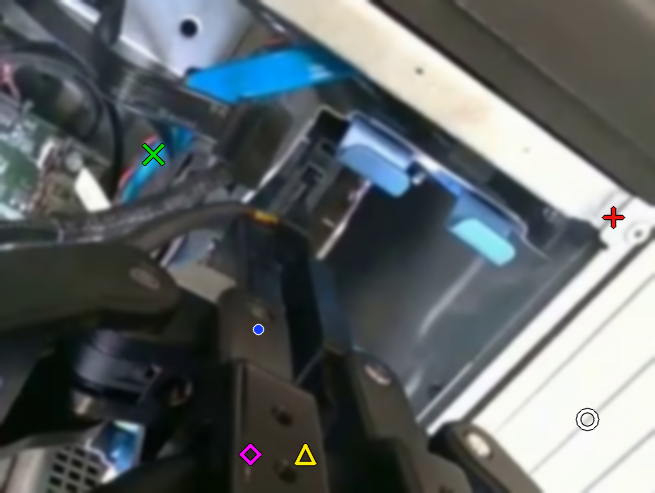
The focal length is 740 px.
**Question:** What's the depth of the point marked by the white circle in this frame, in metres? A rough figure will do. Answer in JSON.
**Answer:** {"value_m": 0.41}

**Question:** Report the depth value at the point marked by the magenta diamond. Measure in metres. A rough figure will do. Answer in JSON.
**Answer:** {"value_m": 0.08}

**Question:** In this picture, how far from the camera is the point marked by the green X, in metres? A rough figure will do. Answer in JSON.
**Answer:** {"value_m": 0.23}

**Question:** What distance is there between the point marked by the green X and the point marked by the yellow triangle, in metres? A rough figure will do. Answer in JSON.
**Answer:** {"value_m": 0.16}

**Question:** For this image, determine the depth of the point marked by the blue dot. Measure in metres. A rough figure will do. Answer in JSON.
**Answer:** {"value_m": 0.12}

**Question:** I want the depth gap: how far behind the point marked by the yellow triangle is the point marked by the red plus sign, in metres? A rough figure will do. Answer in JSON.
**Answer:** {"value_m": 0.08}

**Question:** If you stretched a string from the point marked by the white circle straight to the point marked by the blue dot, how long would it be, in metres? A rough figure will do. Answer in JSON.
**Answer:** {"value_m": 0.34}

